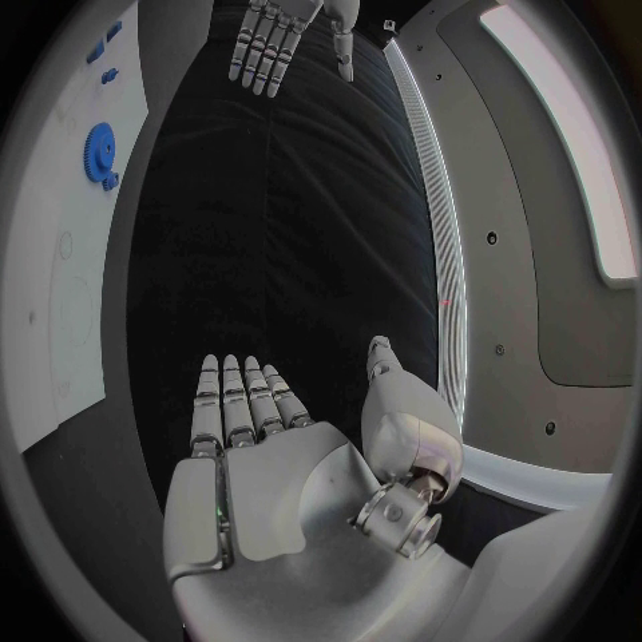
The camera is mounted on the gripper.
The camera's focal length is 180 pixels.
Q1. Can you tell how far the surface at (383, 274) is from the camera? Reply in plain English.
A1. The depth of the surface at (383, 274) is 948mm.

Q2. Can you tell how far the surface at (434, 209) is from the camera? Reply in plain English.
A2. The depth of the surface at (434, 209) is 1259mm.

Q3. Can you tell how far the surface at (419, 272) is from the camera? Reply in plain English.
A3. The depth of the surface at (419, 272) is 1129mm.

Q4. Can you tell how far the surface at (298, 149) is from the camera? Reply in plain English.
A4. The depth of the surface at (298, 149) is 736mm.

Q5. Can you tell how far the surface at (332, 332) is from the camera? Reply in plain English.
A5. The depth of the surface at (332, 332) is 782mm.

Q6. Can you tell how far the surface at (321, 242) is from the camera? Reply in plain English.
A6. The depth of the surface at (321, 242) is 773mm.

